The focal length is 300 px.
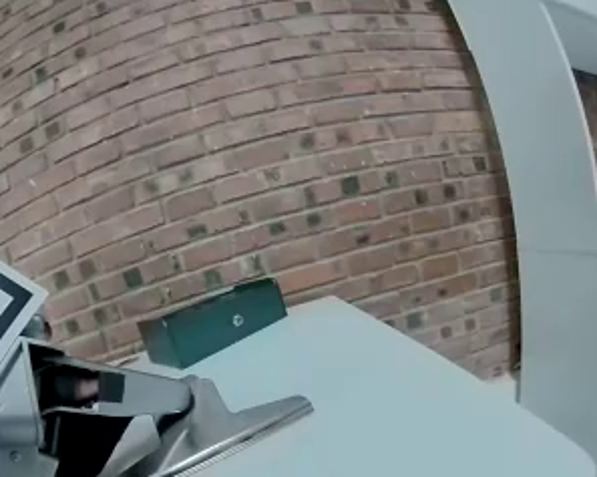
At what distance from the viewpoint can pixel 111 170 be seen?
2.116 feet

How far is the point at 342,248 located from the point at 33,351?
642mm

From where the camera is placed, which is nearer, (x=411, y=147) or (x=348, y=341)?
(x=348, y=341)

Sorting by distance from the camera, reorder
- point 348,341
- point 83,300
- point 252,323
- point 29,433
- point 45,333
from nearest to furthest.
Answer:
1. point 29,433
2. point 45,333
3. point 348,341
4. point 252,323
5. point 83,300

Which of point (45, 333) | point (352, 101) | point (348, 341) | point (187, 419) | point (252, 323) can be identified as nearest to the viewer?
point (45, 333)

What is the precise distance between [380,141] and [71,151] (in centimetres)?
71.7

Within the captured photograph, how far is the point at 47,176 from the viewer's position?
2.028 ft

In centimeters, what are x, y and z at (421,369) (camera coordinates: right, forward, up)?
(11.0, 24.0, -10.8)

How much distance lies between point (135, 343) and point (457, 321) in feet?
2.715

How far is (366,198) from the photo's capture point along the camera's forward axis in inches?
28.79

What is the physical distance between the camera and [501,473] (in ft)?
0.356

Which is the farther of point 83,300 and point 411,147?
point 411,147

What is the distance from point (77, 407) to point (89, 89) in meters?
0.777

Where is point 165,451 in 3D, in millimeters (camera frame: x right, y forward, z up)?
(-94, 163, -144)

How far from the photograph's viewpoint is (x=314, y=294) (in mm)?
698

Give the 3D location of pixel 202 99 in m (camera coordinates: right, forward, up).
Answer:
(-0.208, 0.686, 0.322)

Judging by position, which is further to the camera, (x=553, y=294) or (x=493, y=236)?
(x=493, y=236)

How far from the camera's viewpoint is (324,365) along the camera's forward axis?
0.988ft

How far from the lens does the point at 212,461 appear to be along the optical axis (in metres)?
0.166

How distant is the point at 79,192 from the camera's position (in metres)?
0.629

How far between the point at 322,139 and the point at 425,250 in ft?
1.173

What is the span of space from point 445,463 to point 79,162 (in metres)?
0.835

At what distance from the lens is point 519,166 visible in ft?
2.234
